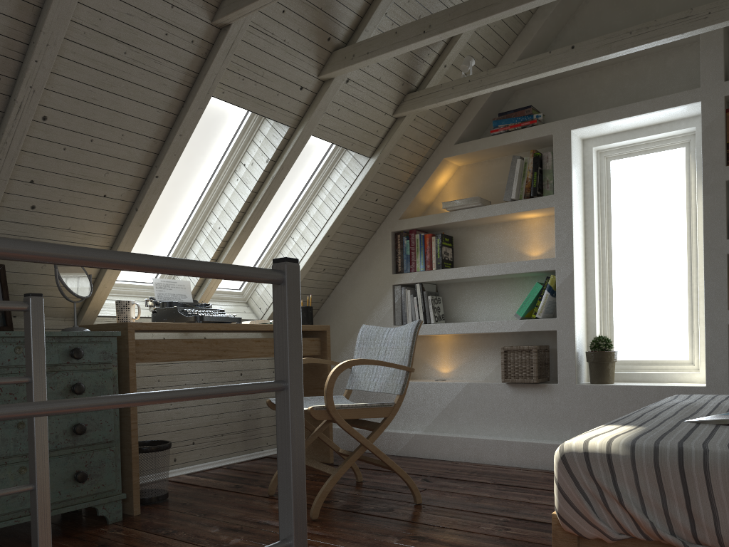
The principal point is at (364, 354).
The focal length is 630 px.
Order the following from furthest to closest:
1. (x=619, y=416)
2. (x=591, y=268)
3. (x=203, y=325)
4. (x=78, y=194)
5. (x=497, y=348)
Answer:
1. (x=497, y=348)
2. (x=591, y=268)
3. (x=619, y=416)
4. (x=203, y=325)
5. (x=78, y=194)

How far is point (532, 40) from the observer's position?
11.1 ft

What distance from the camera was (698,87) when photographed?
3082 millimetres

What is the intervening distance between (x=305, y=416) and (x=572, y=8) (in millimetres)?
2701

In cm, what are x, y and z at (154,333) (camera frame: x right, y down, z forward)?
(-111, -11, 332)

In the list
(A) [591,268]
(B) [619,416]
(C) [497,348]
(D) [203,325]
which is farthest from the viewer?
(C) [497,348]

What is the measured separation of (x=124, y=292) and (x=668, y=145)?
2.94 metres

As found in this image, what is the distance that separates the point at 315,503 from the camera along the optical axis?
246 centimetres

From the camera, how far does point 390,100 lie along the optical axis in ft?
10.4

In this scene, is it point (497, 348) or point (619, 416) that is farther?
point (497, 348)

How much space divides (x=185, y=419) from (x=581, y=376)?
2.18 metres

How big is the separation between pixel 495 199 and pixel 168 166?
1955 mm

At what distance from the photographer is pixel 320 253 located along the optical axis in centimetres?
372

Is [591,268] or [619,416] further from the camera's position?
[591,268]

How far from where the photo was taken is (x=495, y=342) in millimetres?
3746

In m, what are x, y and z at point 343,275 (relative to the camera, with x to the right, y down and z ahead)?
(-0.14, -0.53, 4.14)

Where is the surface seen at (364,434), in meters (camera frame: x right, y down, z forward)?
(0.00, 0.50, 3.99)

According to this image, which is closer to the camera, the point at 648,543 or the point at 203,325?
the point at 648,543

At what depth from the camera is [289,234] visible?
3.76m

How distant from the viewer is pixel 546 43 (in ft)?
11.4

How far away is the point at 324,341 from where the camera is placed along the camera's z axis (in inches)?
143

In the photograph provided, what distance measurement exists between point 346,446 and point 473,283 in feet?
4.34

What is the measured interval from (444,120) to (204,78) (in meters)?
1.61
